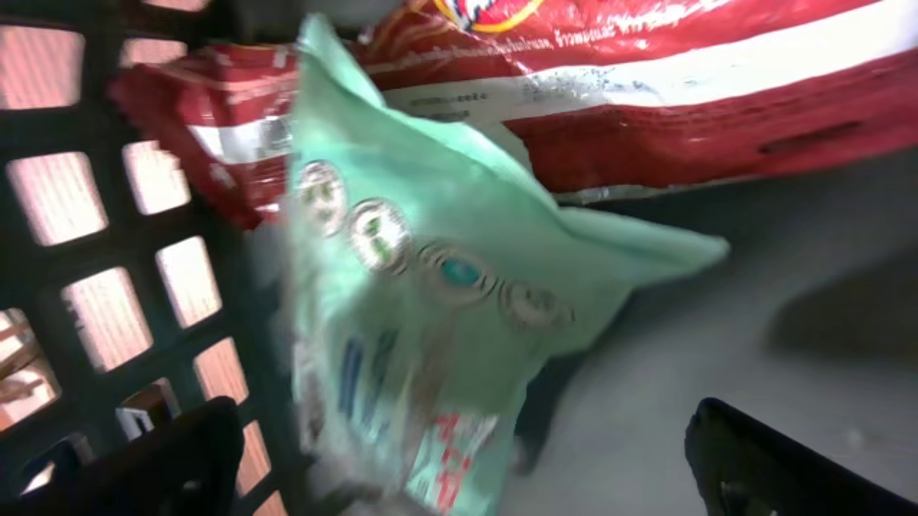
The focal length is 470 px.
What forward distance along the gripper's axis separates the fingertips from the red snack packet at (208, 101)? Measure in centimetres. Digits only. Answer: 4.7
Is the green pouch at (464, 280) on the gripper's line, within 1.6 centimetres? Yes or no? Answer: no
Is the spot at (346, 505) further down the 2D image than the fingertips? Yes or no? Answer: yes
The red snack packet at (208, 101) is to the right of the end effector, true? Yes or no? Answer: no
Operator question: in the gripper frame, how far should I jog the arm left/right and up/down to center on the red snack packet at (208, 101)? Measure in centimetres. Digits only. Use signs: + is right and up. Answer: -6.1, 5.7
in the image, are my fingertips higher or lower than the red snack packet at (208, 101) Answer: lower
